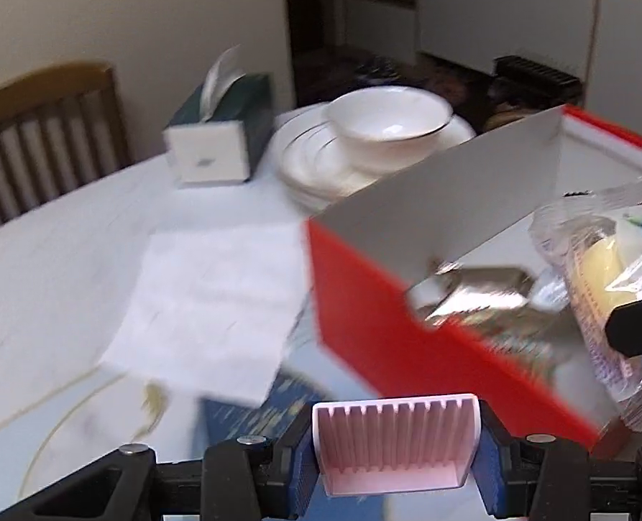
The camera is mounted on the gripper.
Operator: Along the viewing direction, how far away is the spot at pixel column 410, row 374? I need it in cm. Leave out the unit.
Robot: 29.7
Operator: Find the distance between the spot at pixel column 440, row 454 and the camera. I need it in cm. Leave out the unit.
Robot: 12.6
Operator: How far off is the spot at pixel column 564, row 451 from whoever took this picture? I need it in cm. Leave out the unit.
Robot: 8.9
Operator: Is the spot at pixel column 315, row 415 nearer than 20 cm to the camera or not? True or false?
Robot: true
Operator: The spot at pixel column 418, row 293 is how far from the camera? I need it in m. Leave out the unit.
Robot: 0.413
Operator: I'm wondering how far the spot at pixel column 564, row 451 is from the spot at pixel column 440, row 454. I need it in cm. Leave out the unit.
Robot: 4.2
